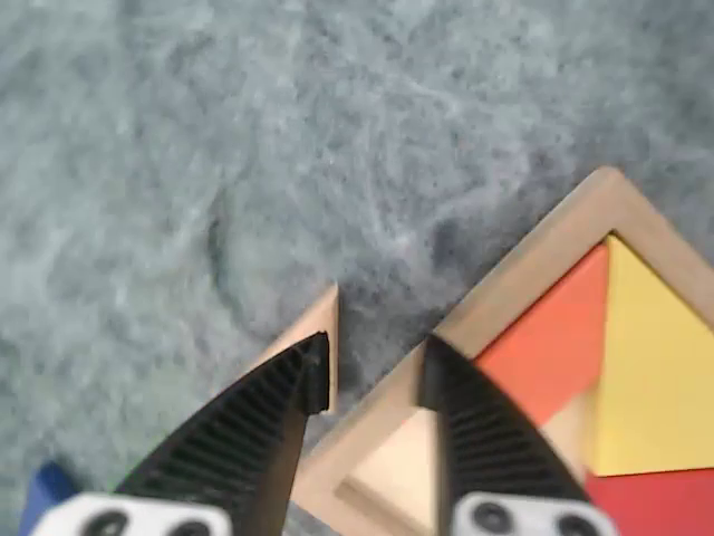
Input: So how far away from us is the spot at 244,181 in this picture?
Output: 5.0 inches
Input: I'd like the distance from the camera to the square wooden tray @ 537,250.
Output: 4.9 inches
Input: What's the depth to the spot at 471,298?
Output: 5.3 inches
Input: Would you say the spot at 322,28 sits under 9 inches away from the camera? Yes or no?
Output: yes
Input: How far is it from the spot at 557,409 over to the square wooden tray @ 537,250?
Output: 1.8 inches
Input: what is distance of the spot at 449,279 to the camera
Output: 5.3 inches
